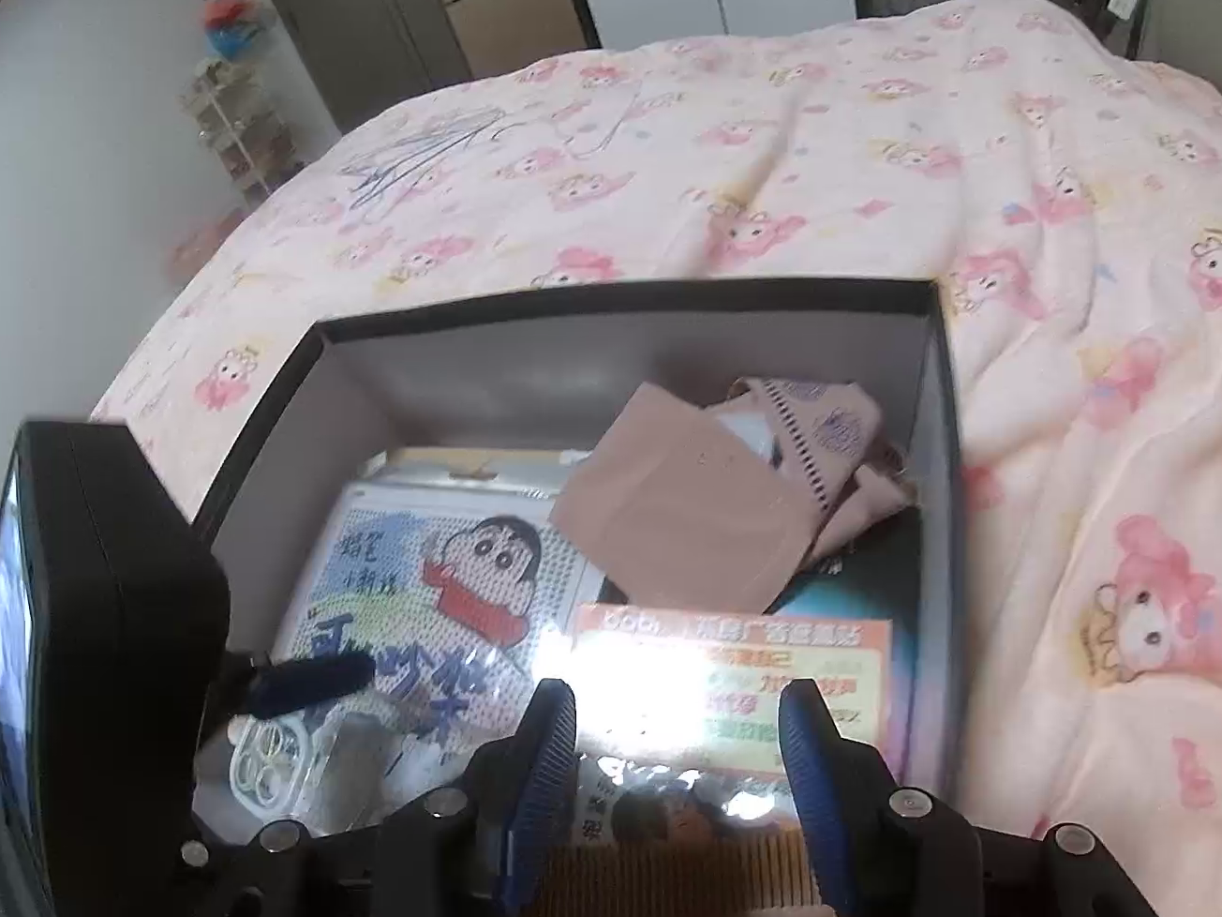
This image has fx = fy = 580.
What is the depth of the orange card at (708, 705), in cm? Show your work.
True span ≈ 5.1 cm
Edges: (705, 770), (714, 615)
Apparent span = √((714 - 705)² + (770 - 615)²) = 155 px
Distance from the camera = focal length × true span / apparent span = 580 × 5.1 / 155 = 19.1 cm
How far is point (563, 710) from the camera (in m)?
0.112
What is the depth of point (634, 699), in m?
0.185
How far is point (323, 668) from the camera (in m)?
0.169
